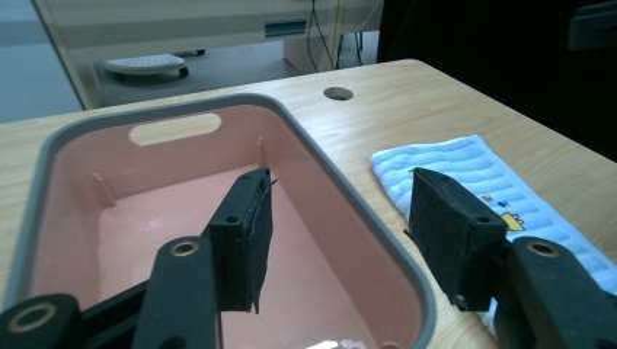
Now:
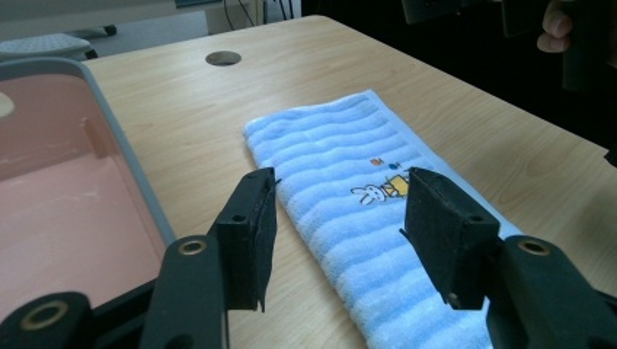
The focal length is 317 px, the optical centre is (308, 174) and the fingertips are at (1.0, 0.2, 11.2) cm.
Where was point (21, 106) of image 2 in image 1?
[224, 125]
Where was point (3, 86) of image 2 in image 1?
[219, 111]
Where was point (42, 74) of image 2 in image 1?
[245, 105]
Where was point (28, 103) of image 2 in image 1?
[229, 124]
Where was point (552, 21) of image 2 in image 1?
out of view
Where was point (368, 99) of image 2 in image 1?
[475, 143]
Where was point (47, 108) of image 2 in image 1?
[239, 128]
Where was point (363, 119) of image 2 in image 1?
[470, 160]
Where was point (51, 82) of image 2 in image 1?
[249, 110]
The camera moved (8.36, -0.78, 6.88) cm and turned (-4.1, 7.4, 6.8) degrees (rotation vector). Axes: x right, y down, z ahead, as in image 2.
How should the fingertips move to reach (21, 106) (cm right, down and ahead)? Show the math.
Match in image 1: (224, 125)
Lens distortion: small
Corrected for the turn = (224, 125) rotated by (4.1, -7.4, -6.8) degrees = (170, 112)
Disparity in x = 170 − 21 = 149 px
Pixels from centre = 170 − 308 = -138 px
Depth = (focal length × move right − pixels from centre × move ahead) ÷ disparity = (317 × 8.36 − (-138) × 6.88) ÷ 149 = (2650.12 − (-949.44)) ÷ 149 = 3599.56 ÷ 149 = 24.2 cm
Right of the camera ≈ -22.2 cm
Down from the camera ≈ -5.2 cm
Offset = (right, down, depth) − fingertips = (-22.2, -5.2, 24.2) − (1.0, 0.2, 11.2) = (-23.2, -5.4, 13.0) cm
Would the fingertips close on that exact spot? no
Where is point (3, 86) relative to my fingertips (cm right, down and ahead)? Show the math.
Match in image 1: (219, 111)
Lens distortion: small
Corrected for the turn = (219, 111) rotated by (4.1, -7.4, -6.8) degrees = (162, 98)
Disparity in x = 162 − 3 = 159 px
Pixels from centre = 162 − 308 = -146 px
Depth = (focal length × move right − pixels from centre × move ahead) ÷ disparity = (317 × 8.36 − (-146) × 6.88) ÷ 159 = (2650.12 − (-1004.48)) ÷ 159 = 3654.6 ÷ 159 = 23.0 cm
Right of the camera ≈ -22.3 cm
Down from the camera ≈ -6.5 cm
Offset = (right, down, depth) − fingertips = (-22.3, -6.5, 23.0) − (1.0, 0.2, 11.2) = (-23.3, -6.7, 11.8) cm
Would the fingertips close on that exact spot? no
